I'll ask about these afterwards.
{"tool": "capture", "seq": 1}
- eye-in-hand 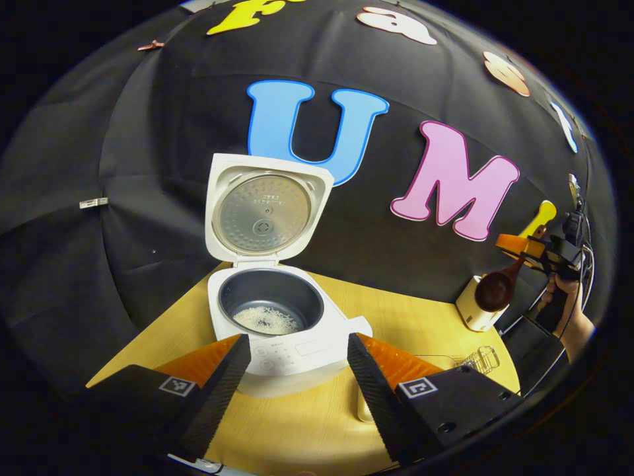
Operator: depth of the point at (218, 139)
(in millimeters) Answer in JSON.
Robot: {"estimate_mm": 478}
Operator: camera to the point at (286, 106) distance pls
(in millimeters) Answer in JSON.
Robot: {"estimate_mm": 416}
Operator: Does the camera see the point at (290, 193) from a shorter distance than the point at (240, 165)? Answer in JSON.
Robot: {"estimate": false}
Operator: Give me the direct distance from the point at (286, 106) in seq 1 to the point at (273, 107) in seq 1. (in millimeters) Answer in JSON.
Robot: {"estimate_mm": 32}
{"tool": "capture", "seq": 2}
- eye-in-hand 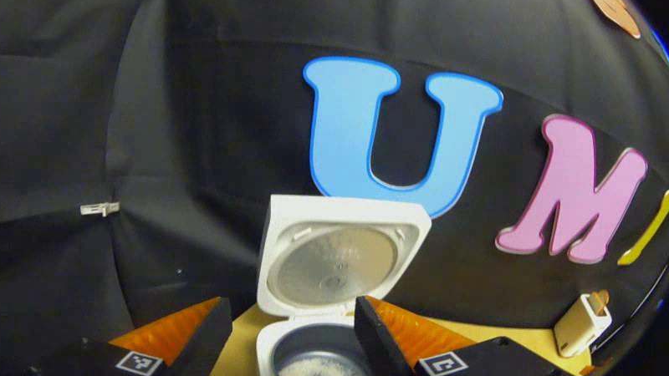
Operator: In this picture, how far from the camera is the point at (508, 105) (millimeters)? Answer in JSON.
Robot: {"estimate_mm": 358}
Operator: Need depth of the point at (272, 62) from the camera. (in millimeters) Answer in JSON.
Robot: {"estimate_mm": 450}
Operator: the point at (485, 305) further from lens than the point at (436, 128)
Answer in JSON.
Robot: {"estimate": true}
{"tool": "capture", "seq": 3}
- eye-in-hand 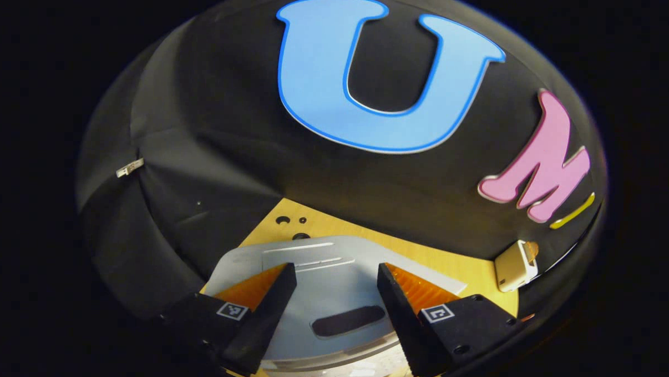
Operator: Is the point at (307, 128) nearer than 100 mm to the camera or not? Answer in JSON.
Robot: {"estimate": false}
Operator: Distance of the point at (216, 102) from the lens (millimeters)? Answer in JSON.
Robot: {"estimate_mm": 302}
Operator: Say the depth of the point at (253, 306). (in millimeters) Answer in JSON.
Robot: {"estimate_mm": 77}
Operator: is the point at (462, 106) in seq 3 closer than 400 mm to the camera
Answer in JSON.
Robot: {"estimate": true}
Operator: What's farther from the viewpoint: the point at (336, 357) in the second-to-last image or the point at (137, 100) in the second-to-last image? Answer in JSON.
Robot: {"estimate": "point at (137, 100) in the second-to-last image"}
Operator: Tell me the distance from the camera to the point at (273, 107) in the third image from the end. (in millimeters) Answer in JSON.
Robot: {"estimate_mm": 418}
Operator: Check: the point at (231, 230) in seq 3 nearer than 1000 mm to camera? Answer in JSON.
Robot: {"estimate": true}
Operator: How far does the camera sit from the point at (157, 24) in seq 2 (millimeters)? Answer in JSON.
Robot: {"estimate_mm": 448}
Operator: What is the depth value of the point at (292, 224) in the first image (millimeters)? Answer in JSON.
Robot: {"estimate_mm": 455}
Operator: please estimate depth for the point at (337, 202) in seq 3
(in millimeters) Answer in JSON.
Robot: {"estimate_mm": 471}
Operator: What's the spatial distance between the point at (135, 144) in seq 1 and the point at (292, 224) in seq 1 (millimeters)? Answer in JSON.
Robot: {"estimate_mm": 614}
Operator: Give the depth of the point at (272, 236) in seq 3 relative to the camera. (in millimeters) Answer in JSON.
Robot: {"estimate_mm": 505}
